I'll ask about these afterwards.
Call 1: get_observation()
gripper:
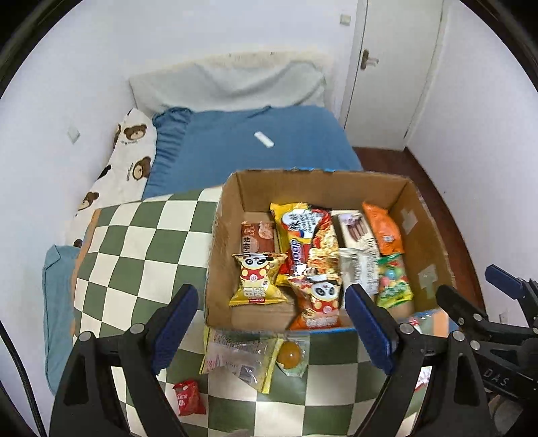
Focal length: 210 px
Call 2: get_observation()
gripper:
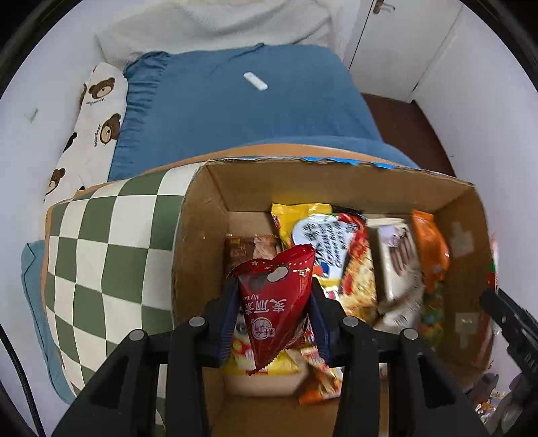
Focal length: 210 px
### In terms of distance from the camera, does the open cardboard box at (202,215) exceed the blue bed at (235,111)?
No.

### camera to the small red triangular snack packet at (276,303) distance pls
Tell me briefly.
9.1cm, roughly.

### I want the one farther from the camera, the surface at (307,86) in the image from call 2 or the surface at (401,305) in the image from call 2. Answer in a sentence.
The surface at (307,86) in the image from call 2 is the farther one.

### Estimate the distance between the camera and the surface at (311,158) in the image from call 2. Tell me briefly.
16.3cm.

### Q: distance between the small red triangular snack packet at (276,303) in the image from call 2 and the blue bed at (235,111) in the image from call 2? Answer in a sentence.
I get 83.5cm.

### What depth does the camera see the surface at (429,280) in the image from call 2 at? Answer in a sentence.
It's 19.3cm away.

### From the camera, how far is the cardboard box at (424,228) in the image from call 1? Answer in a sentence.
I'd estimate 28.4cm.

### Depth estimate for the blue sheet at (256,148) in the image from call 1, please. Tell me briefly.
Looks like 108.5cm.

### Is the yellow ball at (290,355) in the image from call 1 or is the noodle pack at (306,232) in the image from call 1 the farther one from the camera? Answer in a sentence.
The noodle pack is farther.

